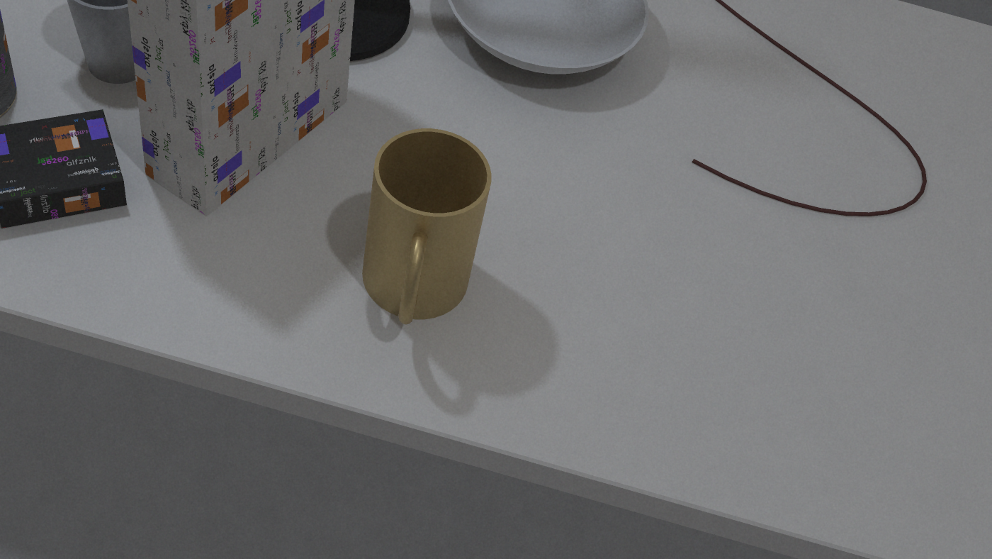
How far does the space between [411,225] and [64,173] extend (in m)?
0.265

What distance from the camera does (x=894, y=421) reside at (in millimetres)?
890

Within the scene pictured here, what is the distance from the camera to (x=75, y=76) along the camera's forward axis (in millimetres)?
970

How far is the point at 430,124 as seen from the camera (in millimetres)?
998

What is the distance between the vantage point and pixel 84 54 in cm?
96.1

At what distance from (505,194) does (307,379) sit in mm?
231

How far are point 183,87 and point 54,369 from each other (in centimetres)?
100.3

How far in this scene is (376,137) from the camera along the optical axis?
38.59 inches

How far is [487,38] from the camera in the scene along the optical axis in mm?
1060

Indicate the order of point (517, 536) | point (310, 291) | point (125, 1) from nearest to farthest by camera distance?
point (310, 291) → point (125, 1) → point (517, 536)

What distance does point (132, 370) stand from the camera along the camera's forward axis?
1.717m

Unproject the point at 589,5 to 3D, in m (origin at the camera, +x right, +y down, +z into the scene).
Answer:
(0.083, -0.245, 1.104)

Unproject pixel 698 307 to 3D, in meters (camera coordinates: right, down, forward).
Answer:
(0.152, 0.021, 0.926)

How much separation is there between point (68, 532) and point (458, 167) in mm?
962

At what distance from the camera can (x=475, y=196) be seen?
0.853 meters

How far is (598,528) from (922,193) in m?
0.797

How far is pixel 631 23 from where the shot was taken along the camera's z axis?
1.070 meters

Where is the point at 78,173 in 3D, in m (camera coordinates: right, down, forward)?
(-0.297, -0.075, 0.876)

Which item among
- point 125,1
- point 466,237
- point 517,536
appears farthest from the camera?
point 517,536

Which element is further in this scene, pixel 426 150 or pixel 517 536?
pixel 517 536

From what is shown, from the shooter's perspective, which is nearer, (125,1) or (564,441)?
(564,441)

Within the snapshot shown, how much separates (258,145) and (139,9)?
154 mm
